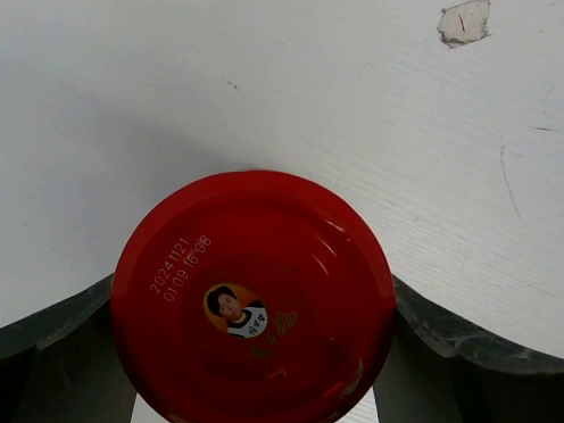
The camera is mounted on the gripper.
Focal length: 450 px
the point at (x=422, y=243)-the point at (x=350, y=318) closer to camera: The point at (x=350, y=318)
depth to the point at (x=420, y=251): 24.0 cm
est. distance the point at (x=406, y=195) to the point at (x=422, y=243): 2.8 cm
the point at (x=406, y=195) distance from lens: 23.8 cm
nearer the camera, the point at (x=368, y=272) or the point at (x=50, y=182): The point at (x=368, y=272)
